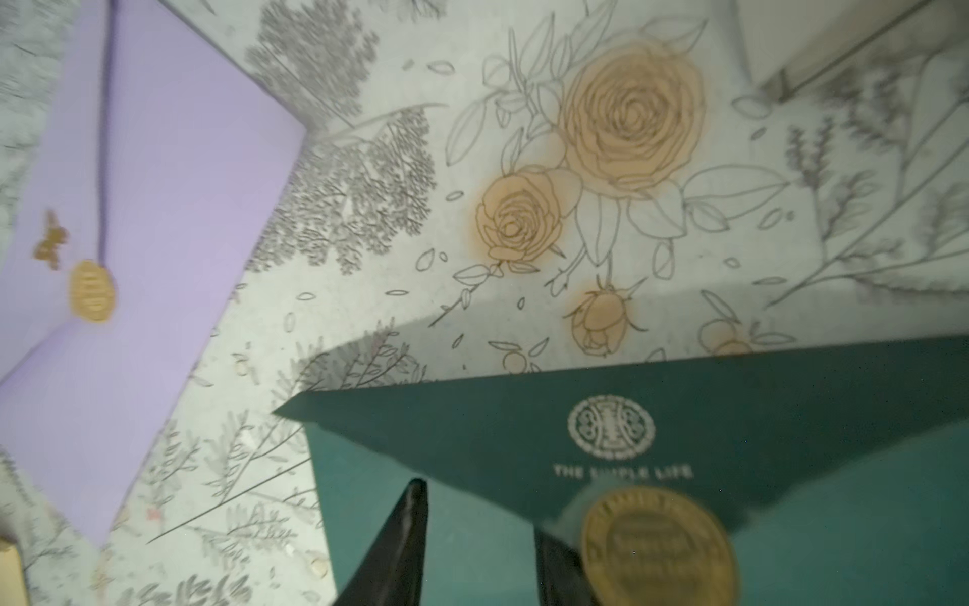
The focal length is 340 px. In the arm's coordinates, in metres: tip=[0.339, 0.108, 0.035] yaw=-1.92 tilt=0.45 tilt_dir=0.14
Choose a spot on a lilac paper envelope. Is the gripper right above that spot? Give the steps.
Lilac paper envelope: at (203, 148)
Where the gripper would land: (496, 454)
Error right in the image ≈ -0.112 m
Error up in the image ≈ 0.103 m
Image right, in the arm's axes = (cos(yaw), sin(yaw)) = (cos(-1.92), sin(-1.92)) = (-0.342, -0.940)
Image up, in the arm's axes = (-sin(yaw), cos(yaw)) = (0.940, -0.342)
Move = error right * image right + error up * image up = -0.112 * (-0.342, -0.940) + 0.103 * (0.940, -0.342) = (0.135, 0.070) m
Goal = tip + move = (0.339, 0.108) + (0.135, 0.070) = (0.474, 0.178) m
Length of the move = sqrt(0.135^2 + 0.070^2) = 0.152 m
Lined up (within 0.02 m)? 0.152 >= 0.02, so no
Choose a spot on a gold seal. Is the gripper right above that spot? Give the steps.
Gold seal: at (92, 285)
Where the gripper would land: (496, 454)
Error right in the image ≈ -0.178 m
Error up in the image ≈ 0.054 m
Image right, in the arm's axes = (cos(yaw), sin(yaw)) = (cos(-1.92), sin(-1.92)) = (-0.342, -0.940)
Image up, in the arm's axes = (-sin(yaw), cos(yaw)) = (0.940, -0.342)
Move = error right * image right + error up * image up = -0.178 * (-0.342, -0.940) + 0.054 * (0.940, -0.342) = (0.112, 0.149) m
Goal = tip + move = (0.339, 0.108) + (0.112, 0.149) = (0.451, 0.257) m
Length of the move = sqrt(0.112^2 + 0.149^2) = 0.186 m
Lined up (within 0.02 m)? 0.186 >= 0.02, so no
